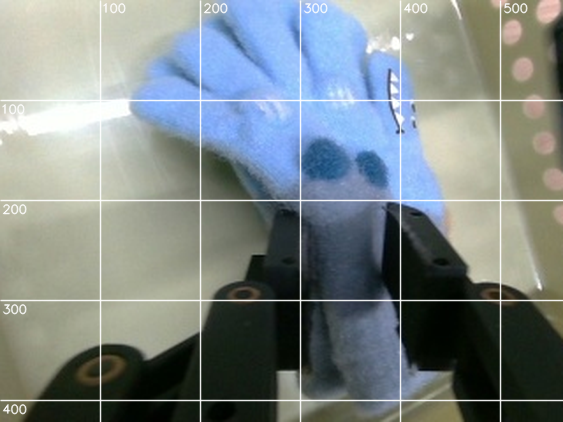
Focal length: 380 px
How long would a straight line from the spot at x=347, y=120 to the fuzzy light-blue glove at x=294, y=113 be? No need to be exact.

Estimated: 2 cm.

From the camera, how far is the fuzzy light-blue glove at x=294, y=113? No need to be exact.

Depth: 11 cm.

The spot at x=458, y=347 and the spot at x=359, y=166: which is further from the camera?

The spot at x=359, y=166 lies farther out.

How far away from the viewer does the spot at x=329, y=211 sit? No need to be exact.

Roughly 10 cm from the viewpoint.

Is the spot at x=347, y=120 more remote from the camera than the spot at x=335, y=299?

Yes.

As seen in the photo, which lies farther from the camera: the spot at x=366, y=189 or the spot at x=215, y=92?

That's the spot at x=215, y=92.

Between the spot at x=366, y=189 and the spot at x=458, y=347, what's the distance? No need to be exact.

I get 4 cm.

